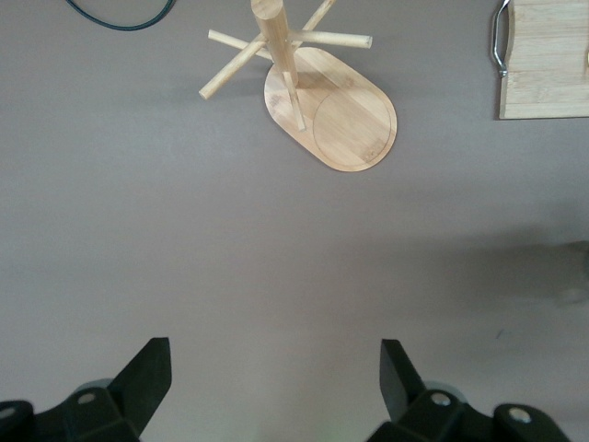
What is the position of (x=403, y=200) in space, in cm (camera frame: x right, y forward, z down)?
(17.1, 57.3, -4.0)

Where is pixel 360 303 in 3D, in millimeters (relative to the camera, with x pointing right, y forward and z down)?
(107, 609, 134)

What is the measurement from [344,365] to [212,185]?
38.7cm

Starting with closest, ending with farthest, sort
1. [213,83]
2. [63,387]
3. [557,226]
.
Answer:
[213,83] < [557,226] < [63,387]

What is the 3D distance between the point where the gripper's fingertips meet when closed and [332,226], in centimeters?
43.0

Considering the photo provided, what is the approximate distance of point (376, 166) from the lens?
0.565m

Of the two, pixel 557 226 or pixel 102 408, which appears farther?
pixel 557 226

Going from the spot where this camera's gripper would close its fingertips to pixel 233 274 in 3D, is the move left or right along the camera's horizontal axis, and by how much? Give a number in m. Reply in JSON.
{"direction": "left", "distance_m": 0.098}

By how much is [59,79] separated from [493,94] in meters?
0.674

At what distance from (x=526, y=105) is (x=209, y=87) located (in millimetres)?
476

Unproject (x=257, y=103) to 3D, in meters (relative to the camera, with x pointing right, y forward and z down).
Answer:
(-0.062, 0.553, -0.188)

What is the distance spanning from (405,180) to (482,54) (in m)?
0.216

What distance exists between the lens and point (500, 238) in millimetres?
579

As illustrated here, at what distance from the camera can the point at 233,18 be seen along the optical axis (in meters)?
0.531

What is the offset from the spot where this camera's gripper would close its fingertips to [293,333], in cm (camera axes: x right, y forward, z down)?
(0.3, 45.9, 12.8)

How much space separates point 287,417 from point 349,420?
114 mm

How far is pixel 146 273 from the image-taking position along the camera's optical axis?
0.610 m

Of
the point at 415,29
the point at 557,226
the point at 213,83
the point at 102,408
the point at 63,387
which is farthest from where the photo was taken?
the point at 63,387

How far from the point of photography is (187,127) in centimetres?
56.3

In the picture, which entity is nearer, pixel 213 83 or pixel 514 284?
pixel 213 83

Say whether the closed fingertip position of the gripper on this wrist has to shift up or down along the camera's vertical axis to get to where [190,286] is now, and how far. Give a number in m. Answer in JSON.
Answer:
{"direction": "down", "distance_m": 0.044}

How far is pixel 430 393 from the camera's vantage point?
109 millimetres

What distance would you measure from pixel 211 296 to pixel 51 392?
0.369 meters

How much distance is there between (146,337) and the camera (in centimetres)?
63.4

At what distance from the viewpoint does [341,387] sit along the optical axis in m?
0.640

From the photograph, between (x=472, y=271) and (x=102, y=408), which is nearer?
(x=102, y=408)

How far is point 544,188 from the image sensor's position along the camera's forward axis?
0.562 meters
